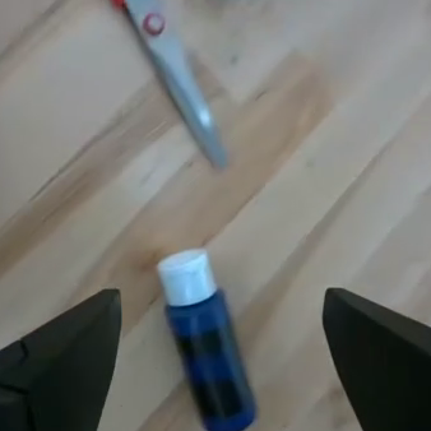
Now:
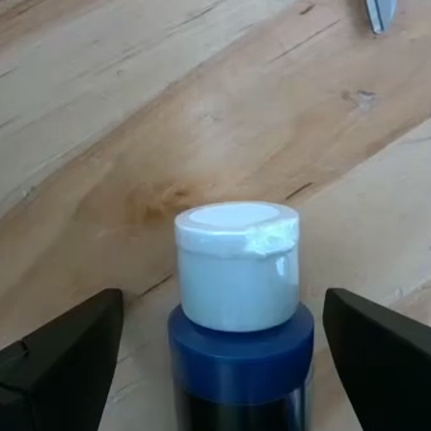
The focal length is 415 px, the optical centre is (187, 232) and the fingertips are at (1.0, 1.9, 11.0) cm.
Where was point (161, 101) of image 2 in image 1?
[136, 219]
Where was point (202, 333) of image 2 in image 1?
[178, 310]
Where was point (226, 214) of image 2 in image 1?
[178, 258]
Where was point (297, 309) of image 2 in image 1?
[216, 289]
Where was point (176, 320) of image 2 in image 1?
[166, 309]
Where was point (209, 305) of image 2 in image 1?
[180, 296]
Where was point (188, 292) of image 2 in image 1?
[170, 295]
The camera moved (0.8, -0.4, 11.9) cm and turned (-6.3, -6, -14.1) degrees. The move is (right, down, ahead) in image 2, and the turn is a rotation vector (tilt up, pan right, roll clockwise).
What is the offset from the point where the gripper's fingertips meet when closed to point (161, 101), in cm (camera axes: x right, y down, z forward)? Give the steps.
Match in image 1: (136, 219)
Lens distortion: small
With the camera's turn undone = (136, 219) rotated by (6.3, 6, 14.1) degrees = (189, 167)
Disparity in y = 167 − 101 = 66 px
Pixels from centre = 167 − 232 = -65 px
Depth = (focal length × move down − pixels from centre × move ahead) / disparity = (415 × (-0.4) − (-65) × 11.9) / 66 = (-166 − (-773.5)) / 66 = 607.5 / 66 = 9.2 cm
Right of the camera = (x − centre x) × depth / focal length = (161 − 187) × 9.2 / 415 = -0.6 cm
Down from the camera = (y − centre y) × depth / focal length = (101 − 232) × 9.2 / 415 = -2.9 cm
From the fingertips = (right, down, depth) − fingertips = (-0.6, -2.9, 9.2) − (1.0, 1.9, 11.0) = (-1.6, -4.8, -1.8) cm
Would the fingertips close on that exact spot? no
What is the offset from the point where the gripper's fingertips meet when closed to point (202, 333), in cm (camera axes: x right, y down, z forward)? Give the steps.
Match in image 1: (178, 310)
Lens distortion: small
With the camera's turn undone = (178, 310) rotated by (6.3, 6, 14.1) degrees = (208, 265)
Disparity in y = 265 − 333 = -68 px
Pixels from centre = 265 − 232 = 33 px
Depth = (focal length × move down − pixels from centre × move ahead) / disparity = (415 × (-0.4) − 33 × 11.9) / (-68) = (-166 − 392.7) / (-68) = -558.7 / (-68) = 8.2 cm
Right of the camera = (x − centre x) × depth / focal length = (202 − 187) × 8.2 / 415 = 0.3 cm
Down from the camera = (y − centre y) × depth / focal length = (333 − 232) × 8.2 / 415 = 2.0 cm
From the fingertips = (right, down, depth) − fingertips = (0.3, 2.0, 8.2) − (1.0, 1.9, 11.0) = (-0.7, 0.1, -2.8) cm
Would the fingertips close on that exact spot? maybe
